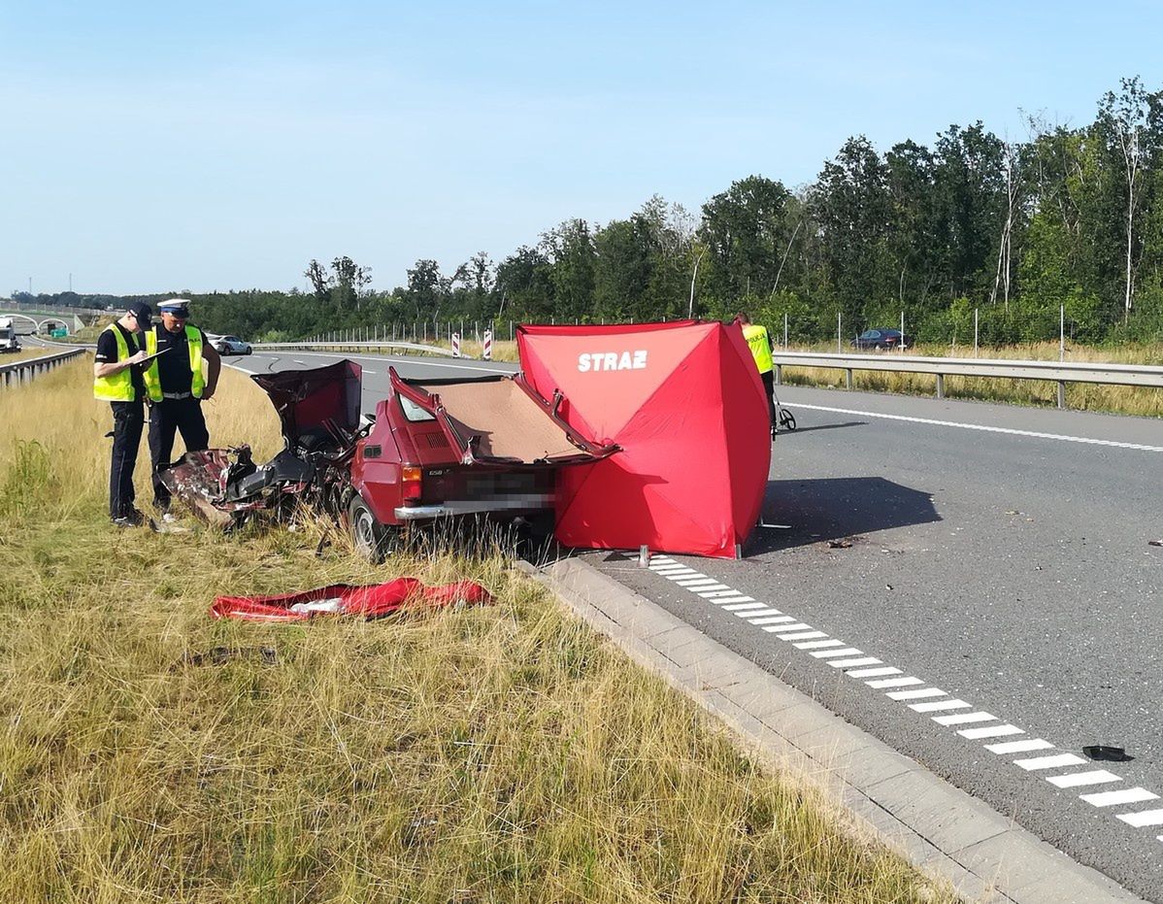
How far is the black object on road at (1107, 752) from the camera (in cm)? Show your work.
Opposite edges: (1083, 753), (1133, 756)
True size: about 19.0 cm
Apparent size = sqrt((1133 - 1083)^2 + (756 - 753)^2) = 50 px
Focal length: about 1240 px
Depth = focal length * true size / apparent size = 1240 * 19.0 / 50 = 471.2 cm
